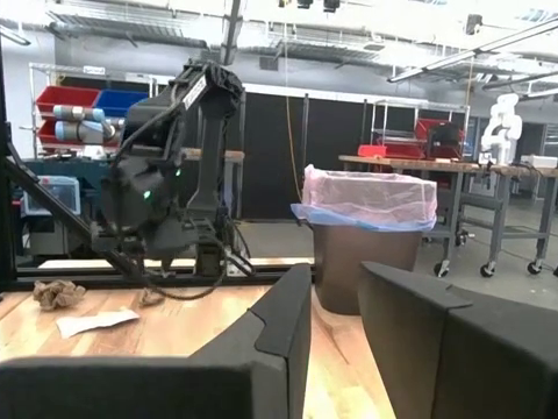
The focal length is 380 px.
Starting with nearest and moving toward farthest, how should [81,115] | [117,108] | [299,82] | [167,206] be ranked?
[167,206]
[81,115]
[117,108]
[299,82]

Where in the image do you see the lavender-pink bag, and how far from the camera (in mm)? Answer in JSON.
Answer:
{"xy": [370, 194], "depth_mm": 594}

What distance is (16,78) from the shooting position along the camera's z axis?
5018 mm

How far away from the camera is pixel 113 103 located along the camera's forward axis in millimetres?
4944

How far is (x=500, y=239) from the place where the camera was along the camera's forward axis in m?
3.295

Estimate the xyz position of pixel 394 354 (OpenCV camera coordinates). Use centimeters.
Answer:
(2.3, 2.8, 7.2)

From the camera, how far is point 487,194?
3492mm

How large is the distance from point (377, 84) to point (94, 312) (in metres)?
5.795

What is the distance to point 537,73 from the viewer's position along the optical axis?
5.418 m

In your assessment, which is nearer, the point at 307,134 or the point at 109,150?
the point at 109,150

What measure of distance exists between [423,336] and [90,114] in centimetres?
293.6

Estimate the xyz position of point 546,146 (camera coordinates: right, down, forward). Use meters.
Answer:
(4.030, -0.952, 5.422)

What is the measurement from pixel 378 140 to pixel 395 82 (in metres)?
1.152

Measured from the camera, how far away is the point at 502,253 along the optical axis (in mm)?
4025

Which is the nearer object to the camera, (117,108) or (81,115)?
(81,115)

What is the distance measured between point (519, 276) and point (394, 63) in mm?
3650

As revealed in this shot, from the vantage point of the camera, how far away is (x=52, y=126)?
2552mm

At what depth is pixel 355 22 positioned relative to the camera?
5050 millimetres
